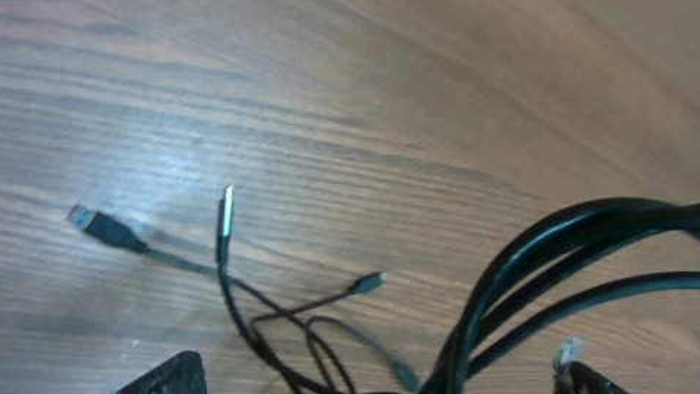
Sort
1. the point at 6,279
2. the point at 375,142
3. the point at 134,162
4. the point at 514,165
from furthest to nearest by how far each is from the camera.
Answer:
the point at 514,165 → the point at 375,142 → the point at 134,162 → the point at 6,279

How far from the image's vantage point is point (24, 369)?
0.960 ft

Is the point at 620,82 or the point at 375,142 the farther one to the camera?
the point at 620,82

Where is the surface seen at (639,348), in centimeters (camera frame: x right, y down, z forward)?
(42.2, 22.0, 64.8)

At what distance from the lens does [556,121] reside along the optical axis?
565mm

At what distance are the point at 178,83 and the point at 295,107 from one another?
0.09 meters

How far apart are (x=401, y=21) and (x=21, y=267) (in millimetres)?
357

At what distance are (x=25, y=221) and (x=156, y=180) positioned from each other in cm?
7.7

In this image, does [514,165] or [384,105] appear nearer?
[384,105]

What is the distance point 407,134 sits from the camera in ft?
1.47

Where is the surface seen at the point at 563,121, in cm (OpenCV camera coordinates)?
(26.6, -9.4, 57.4)

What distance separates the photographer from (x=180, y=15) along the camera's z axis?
1.145ft

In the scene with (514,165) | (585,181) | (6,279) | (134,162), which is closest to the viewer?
(6,279)

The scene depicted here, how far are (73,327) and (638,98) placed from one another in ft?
2.41

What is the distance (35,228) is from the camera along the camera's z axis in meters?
0.30

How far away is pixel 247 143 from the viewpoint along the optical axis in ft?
1.21

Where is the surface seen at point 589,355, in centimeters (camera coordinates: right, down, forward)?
(31.1, 20.6, 58.4)

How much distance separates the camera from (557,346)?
551 millimetres

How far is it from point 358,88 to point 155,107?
0.549 feet

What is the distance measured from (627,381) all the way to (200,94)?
662mm

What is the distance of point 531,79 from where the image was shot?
54.5 centimetres

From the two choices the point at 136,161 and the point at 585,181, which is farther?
the point at 585,181

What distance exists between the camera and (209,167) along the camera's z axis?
35.4cm
